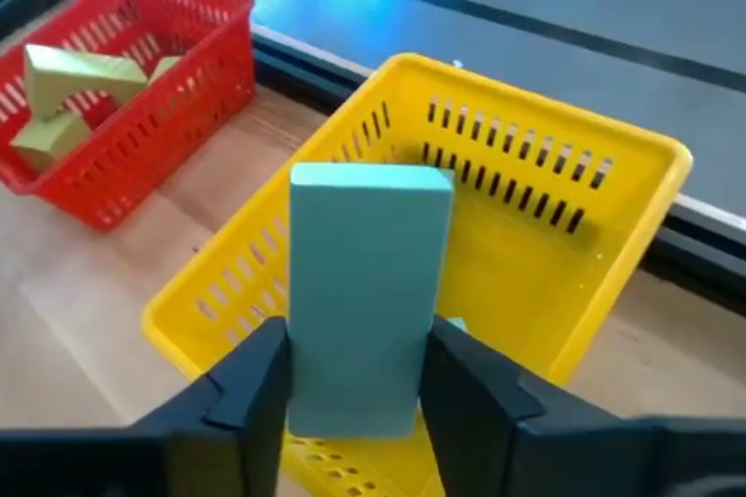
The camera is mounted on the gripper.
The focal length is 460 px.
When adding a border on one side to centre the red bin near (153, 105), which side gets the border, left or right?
left
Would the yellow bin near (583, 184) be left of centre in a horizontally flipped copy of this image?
yes
